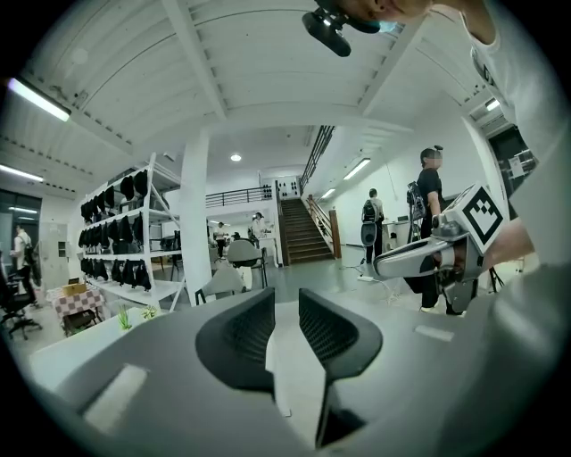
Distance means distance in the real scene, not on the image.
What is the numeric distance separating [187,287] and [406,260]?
1748 mm

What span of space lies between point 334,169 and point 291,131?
294.1cm

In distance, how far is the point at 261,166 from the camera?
621.0 centimetres

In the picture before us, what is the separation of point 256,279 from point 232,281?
1.13 meters

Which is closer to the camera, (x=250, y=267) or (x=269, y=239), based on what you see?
(x=250, y=267)

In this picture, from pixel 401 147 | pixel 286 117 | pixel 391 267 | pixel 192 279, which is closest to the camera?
pixel 391 267

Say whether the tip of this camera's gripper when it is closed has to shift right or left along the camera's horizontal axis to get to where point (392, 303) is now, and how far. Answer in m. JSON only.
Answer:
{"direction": "right", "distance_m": 1.278}

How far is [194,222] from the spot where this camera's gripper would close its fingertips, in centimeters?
157.0

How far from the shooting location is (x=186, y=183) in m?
1.29

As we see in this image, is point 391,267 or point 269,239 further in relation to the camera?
point 269,239

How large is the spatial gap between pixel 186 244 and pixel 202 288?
50.4 cm

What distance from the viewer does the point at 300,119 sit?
1470 mm

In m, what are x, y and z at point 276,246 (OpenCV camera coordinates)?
(-0.260, 0.497, 3.134)

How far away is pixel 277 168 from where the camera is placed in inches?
243.34

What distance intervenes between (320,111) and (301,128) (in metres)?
4.08

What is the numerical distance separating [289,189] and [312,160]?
1.72 metres

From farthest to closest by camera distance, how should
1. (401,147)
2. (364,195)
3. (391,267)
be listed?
(364,195) > (401,147) > (391,267)

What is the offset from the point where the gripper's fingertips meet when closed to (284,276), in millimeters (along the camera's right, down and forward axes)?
(-64, 891, 2311)

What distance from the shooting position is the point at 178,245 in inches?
50.04

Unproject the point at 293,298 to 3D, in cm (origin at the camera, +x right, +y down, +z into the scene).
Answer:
(8.2, 88.4, 151.3)

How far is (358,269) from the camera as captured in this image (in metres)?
2.19

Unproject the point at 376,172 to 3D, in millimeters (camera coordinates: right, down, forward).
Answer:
(2220, -1327, 2890)

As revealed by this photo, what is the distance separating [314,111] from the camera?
1.41m

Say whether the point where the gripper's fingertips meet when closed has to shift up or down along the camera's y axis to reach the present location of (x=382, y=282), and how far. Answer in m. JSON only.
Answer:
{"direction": "down", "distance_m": 0.678}

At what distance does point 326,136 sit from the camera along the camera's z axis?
2.96 meters

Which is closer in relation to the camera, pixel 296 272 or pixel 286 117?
pixel 286 117

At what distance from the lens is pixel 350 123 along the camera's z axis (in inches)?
61.16
